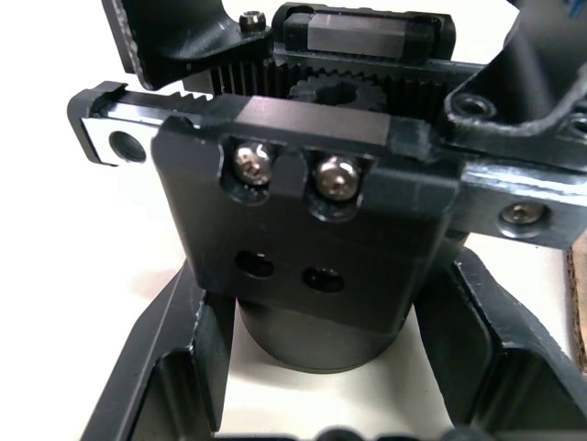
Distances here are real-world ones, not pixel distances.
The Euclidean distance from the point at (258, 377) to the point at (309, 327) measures 27 millimeters.
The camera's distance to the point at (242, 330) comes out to 94 millimeters.
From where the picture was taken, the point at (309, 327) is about 69 millimeters away.
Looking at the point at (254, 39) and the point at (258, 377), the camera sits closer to the point at (254, 39).
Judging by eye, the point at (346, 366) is 82 millimeters from the camera.
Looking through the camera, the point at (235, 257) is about 54 millimeters away.
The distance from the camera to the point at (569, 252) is 112 millimeters.
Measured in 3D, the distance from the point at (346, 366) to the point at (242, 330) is 28 millimeters.
